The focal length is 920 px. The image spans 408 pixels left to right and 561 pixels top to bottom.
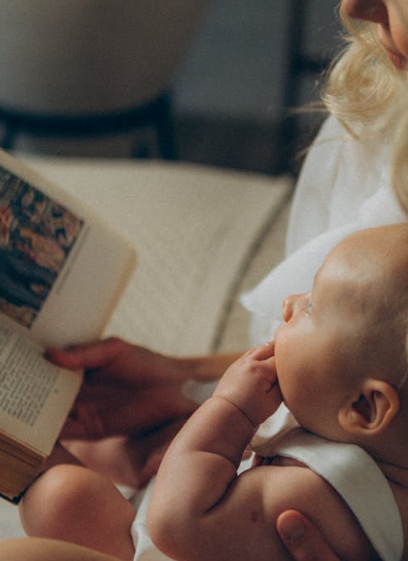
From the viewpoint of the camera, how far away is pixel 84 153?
2342mm

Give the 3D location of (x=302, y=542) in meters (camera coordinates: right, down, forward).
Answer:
(0.06, 0.16, 0.56)

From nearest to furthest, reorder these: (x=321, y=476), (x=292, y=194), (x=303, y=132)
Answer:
(x=321, y=476) → (x=292, y=194) → (x=303, y=132)

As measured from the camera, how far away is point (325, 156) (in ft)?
2.77

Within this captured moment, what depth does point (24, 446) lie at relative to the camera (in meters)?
0.66

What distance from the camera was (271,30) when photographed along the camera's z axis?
7.45ft

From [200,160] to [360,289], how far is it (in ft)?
5.74

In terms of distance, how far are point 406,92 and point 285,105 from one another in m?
1.49

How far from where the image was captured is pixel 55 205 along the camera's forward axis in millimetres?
825

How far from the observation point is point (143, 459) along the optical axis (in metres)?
0.83

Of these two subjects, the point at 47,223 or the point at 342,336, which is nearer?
the point at 342,336

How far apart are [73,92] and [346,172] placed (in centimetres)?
97

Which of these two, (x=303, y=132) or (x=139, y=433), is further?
(x=303, y=132)

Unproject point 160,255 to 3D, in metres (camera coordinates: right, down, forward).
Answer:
(-0.05, -0.03, 1.12)

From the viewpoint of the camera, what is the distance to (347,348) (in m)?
0.58

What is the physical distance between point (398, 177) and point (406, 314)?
0.30 feet

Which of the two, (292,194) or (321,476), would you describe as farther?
(292,194)

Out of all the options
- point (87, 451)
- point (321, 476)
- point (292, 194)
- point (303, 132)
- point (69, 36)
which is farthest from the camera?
point (303, 132)

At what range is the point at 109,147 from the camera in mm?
2340

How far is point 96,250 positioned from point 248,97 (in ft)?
5.30

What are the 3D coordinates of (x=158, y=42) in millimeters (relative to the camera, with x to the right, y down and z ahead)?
(-84, -437, 1681)

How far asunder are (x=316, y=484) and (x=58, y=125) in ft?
3.98

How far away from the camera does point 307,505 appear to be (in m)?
0.57
